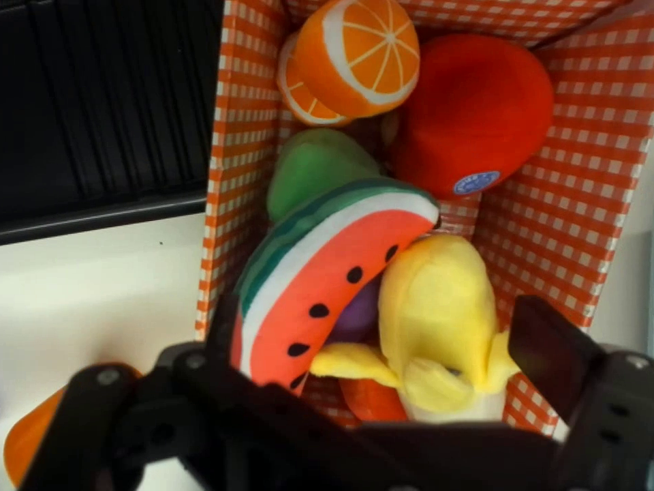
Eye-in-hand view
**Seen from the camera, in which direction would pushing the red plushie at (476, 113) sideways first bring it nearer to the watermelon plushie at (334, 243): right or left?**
Left

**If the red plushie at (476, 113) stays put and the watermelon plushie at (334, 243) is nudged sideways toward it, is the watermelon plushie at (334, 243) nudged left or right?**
Right

